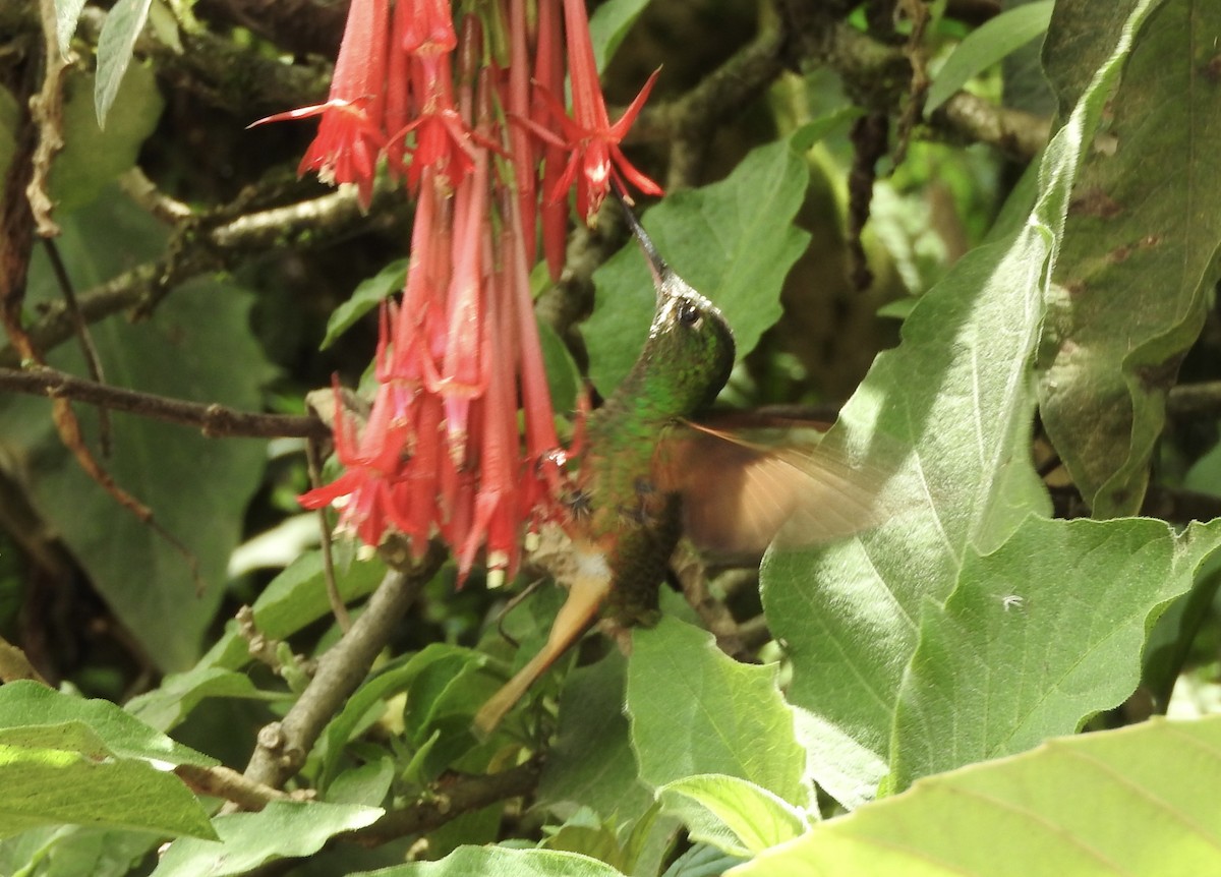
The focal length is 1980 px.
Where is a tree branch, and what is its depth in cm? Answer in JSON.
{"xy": [337, 676], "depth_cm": 37.3}
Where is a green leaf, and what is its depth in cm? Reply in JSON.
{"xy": [708, 257], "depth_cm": 41.6}
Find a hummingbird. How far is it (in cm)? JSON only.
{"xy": [677, 480], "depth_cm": 38.7}
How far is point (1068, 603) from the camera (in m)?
0.308
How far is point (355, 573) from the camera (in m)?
0.414
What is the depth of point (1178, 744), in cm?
24.9
